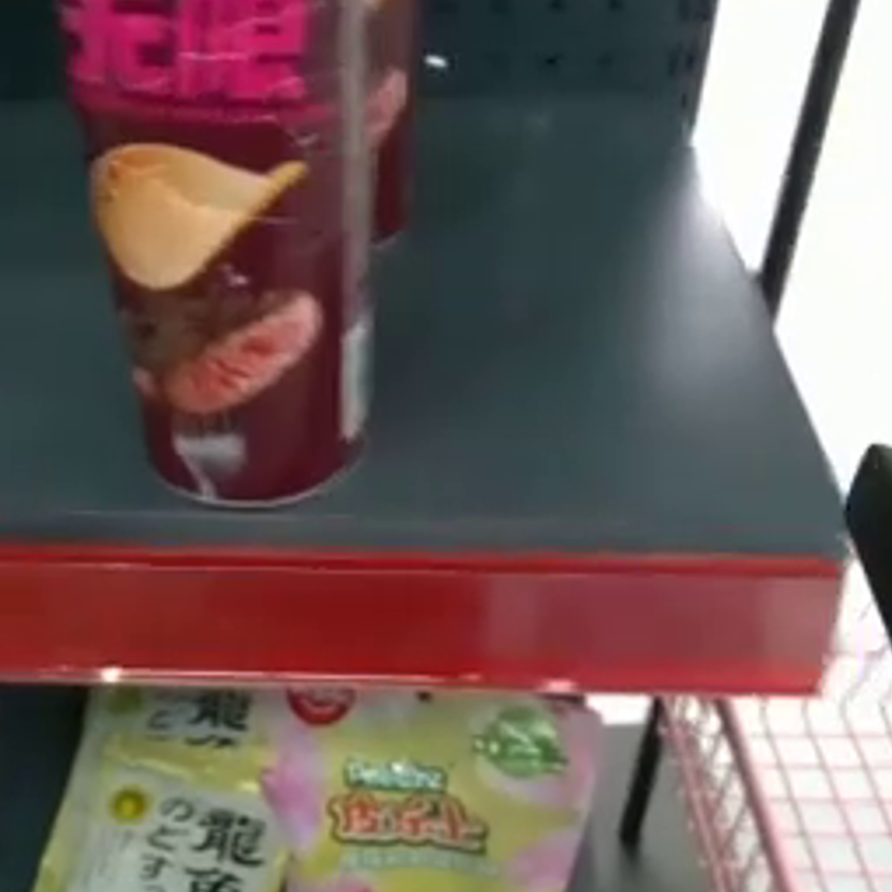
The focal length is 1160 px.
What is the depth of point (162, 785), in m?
0.71
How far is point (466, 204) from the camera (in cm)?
44.4
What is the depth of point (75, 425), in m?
0.35
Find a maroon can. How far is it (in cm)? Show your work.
Pixel: (232, 211)
Edge pixels: (94, 203), (370, 192)
Size in pixels = sqrt((370 - 94)**2 + (203 - 192)**2) = 276 px
Physical size ~ 6.4 cm
Depth = focal length * physical size / size in pixels = 1160 * 6.4 / 276 = 26.9 cm
